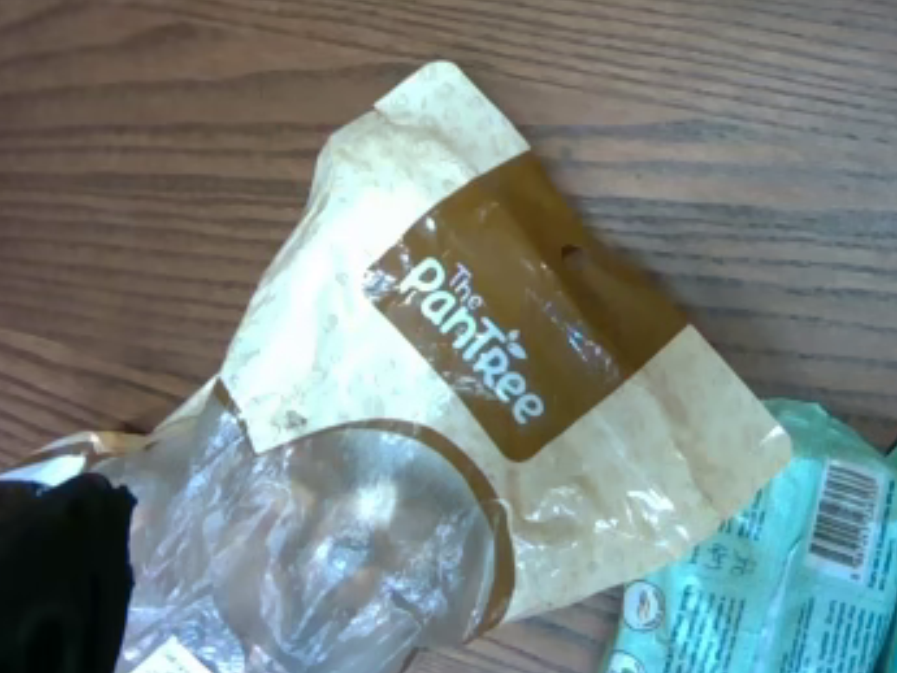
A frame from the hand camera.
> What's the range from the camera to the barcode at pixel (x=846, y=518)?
22.0 centimeters.
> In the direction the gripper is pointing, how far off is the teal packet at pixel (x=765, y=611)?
8.6 centimeters.
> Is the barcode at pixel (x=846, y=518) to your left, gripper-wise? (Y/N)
N.
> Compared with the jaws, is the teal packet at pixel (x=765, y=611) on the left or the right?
Right.
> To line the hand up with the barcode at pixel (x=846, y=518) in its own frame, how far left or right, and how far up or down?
7.0 centimeters right, then 9.2 centimeters down.
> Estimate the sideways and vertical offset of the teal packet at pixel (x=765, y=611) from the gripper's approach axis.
5.0 centimeters right, then 11.5 centimeters down.
